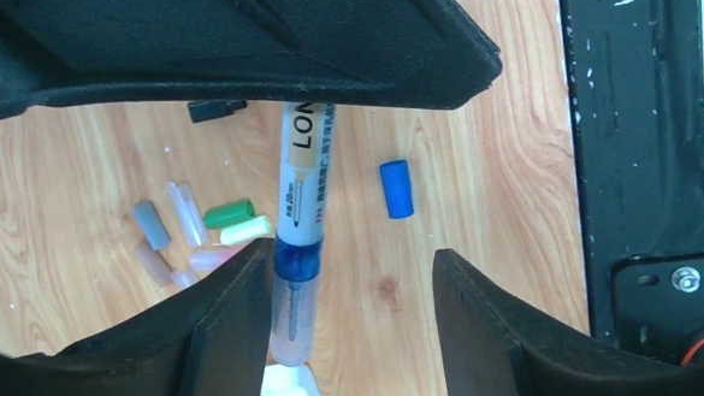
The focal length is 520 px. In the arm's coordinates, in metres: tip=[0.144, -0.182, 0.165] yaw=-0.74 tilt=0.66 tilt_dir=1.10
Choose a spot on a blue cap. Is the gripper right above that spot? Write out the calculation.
Blue cap: at (394, 170)
Where the gripper would land: (410, 163)
Gap right in the image ≈ -0.009 m
Gap up in the image ≈ -0.004 m
Image right, in the arm's axes = (cos(yaw), sin(yaw)) = (cos(-0.74), sin(-0.74)) = (0.738, -0.674)
Image up, in the arm's axes = (-sin(yaw), cos(yaw)) = (0.674, 0.738)
Move = gap right · image right + gap up · image up = -0.009 · (0.738, -0.674) + (-0.004) · (0.674, 0.738) = (-0.009, 0.003) m
Goal = tip + move = (0.144, -0.182) + (-0.009, 0.003) = (0.135, -0.179) m
Distance to move = √((-0.009)² + 0.003²) = 0.009 m
Lined up (within 0.02 m)? 0.009 < 0.02, so yes
